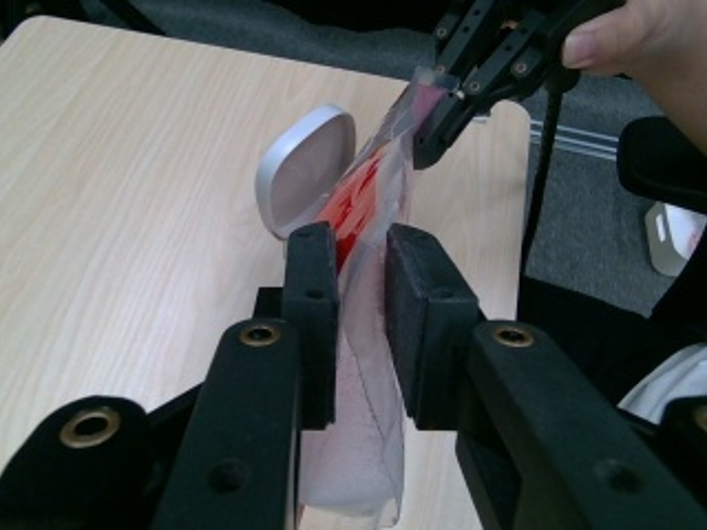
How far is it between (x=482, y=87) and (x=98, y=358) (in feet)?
1.108

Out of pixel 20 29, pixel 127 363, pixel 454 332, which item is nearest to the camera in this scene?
pixel 454 332

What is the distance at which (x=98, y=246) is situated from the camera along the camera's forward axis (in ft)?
1.355

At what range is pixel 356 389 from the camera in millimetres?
109

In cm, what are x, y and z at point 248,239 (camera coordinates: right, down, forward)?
(-9.4, -2.3, 42.5)

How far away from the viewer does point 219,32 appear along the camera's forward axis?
141.1 cm

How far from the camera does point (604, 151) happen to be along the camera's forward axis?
4.250ft

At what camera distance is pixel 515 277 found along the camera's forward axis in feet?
1.388

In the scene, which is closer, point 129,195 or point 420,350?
point 420,350

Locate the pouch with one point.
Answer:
(367, 208)

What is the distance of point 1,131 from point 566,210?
44.97 inches

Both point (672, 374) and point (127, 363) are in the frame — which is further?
point (672, 374)

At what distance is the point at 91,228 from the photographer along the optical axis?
42.0 cm

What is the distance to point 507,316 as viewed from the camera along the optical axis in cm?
40.5

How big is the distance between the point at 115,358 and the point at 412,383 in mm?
345

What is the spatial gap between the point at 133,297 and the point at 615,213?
1.166m

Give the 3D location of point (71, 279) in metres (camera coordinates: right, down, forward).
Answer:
(-0.242, 0.012, 0.397)

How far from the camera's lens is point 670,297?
1.681 ft
